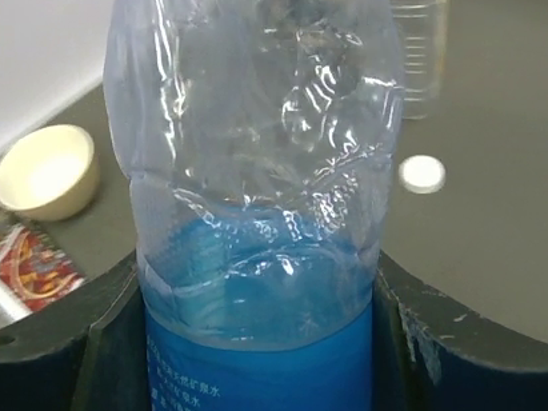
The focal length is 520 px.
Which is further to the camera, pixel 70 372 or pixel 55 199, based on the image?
pixel 55 199

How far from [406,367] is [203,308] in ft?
0.112

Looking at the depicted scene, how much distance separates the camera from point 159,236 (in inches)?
3.38

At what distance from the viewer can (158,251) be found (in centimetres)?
8.6

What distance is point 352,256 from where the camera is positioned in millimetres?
88

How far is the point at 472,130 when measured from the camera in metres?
0.553

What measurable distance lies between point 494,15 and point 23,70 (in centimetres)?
61.3

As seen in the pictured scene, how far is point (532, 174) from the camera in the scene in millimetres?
511

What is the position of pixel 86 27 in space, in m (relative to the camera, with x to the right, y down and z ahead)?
(-0.259, -0.245, 0.694)

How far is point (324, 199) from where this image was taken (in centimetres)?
8.6

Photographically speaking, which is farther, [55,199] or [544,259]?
[55,199]

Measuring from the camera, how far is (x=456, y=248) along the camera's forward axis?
1.584 feet

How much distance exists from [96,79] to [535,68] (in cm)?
57.0

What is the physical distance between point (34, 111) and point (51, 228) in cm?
21.6

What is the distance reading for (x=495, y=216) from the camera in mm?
493

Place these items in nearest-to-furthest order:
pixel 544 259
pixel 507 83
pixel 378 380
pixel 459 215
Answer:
pixel 378 380 < pixel 544 259 < pixel 459 215 < pixel 507 83

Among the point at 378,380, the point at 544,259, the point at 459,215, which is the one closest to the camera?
the point at 378,380

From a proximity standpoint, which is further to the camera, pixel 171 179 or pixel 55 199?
pixel 55 199

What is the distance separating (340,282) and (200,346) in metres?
0.025

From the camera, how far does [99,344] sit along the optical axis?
0.267ft

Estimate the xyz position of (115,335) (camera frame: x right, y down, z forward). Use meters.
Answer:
(-0.027, 0.022, 0.090)

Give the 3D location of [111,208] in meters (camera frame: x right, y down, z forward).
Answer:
(-0.185, 0.004, 0.588)

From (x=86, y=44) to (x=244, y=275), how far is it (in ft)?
2.352
